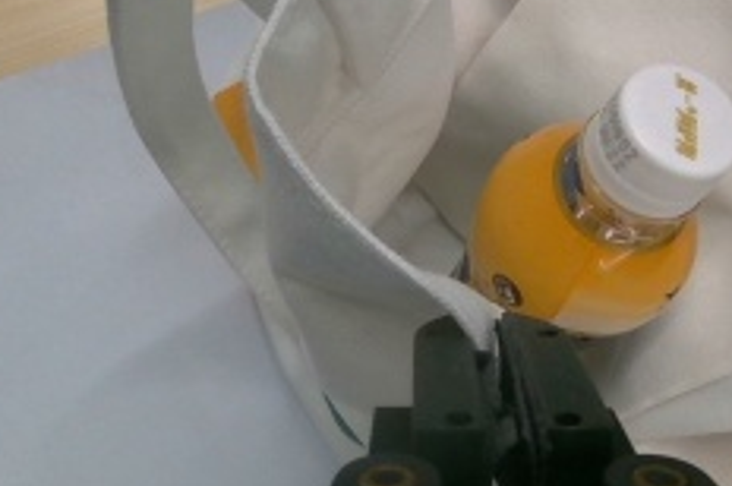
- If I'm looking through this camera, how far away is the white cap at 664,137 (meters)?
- approx. 0.142 meters
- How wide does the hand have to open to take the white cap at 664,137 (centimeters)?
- approx. 3.3 centimeters
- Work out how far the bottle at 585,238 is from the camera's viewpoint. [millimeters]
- approx. 165 millimeters
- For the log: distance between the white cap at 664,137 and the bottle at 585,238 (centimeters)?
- approx. 3.1 centimeters
